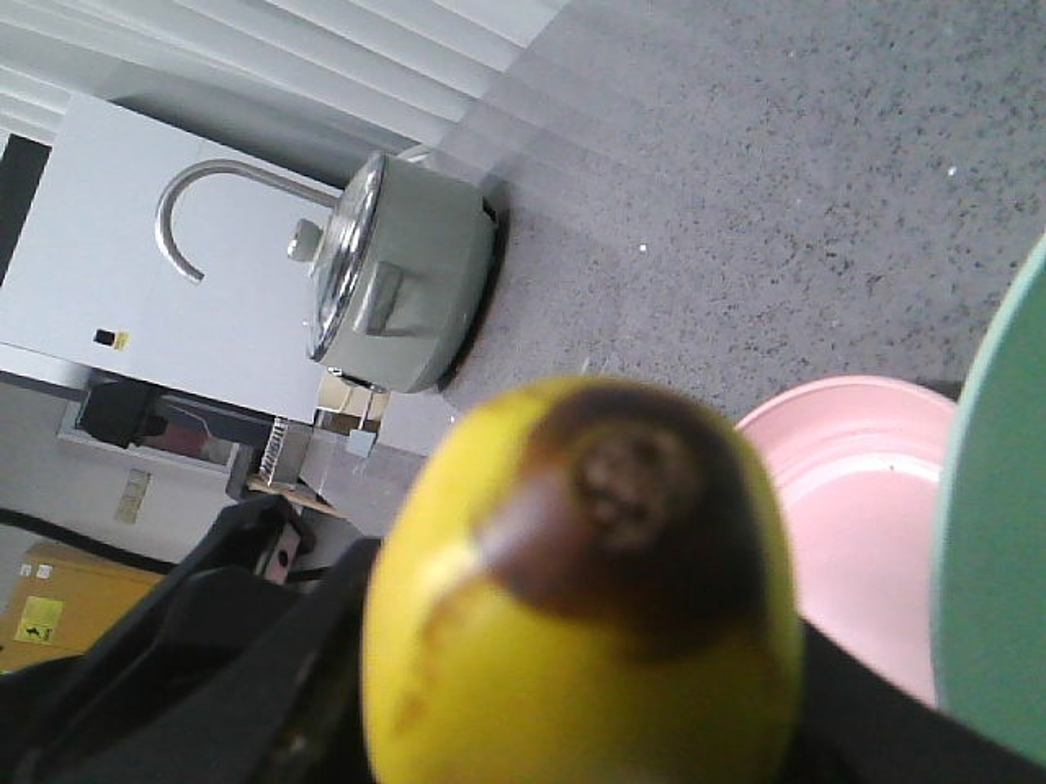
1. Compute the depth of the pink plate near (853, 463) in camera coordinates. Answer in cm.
About 30.4 centimeters.
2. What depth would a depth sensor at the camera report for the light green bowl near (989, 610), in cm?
Its depth is about 15.1 centimeters.
